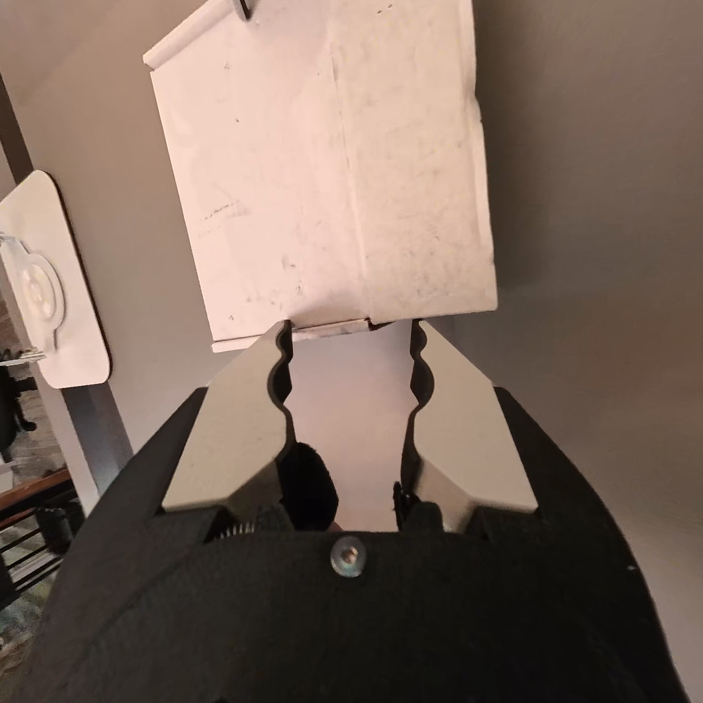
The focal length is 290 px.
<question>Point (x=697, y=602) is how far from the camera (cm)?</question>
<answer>14.8 centimeters or so.</answer>
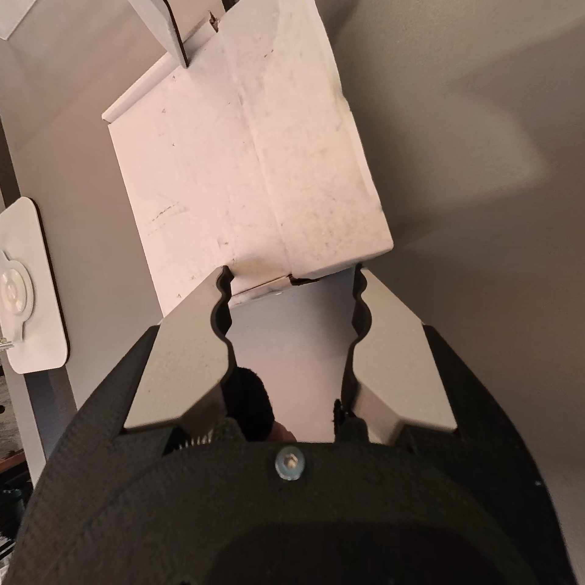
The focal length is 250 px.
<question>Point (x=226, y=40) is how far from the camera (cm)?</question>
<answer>13.5 centimeters or so.</answer>
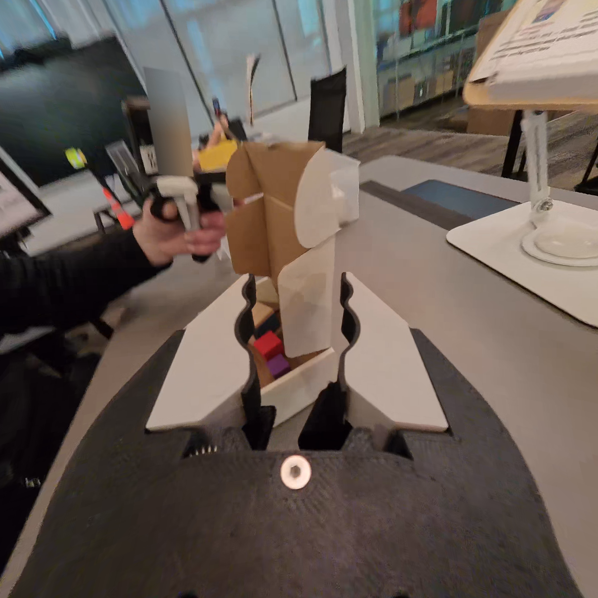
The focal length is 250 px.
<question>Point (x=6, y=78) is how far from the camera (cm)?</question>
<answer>244.5 centimeters or so.</answer>
